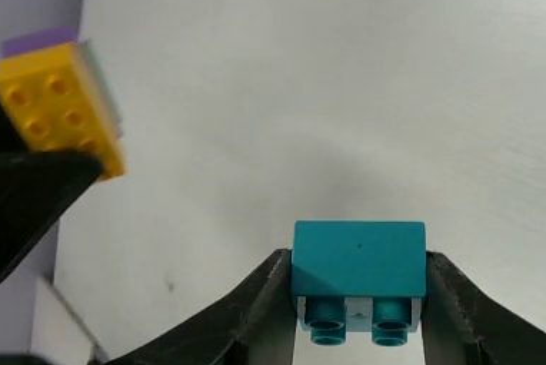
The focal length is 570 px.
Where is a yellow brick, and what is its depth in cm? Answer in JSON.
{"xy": [46, 92], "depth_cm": 23.3}
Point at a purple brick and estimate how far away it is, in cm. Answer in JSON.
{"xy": [66, 35], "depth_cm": 25.1}
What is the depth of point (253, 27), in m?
0.425
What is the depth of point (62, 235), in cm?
70.8
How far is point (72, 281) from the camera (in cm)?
68.7
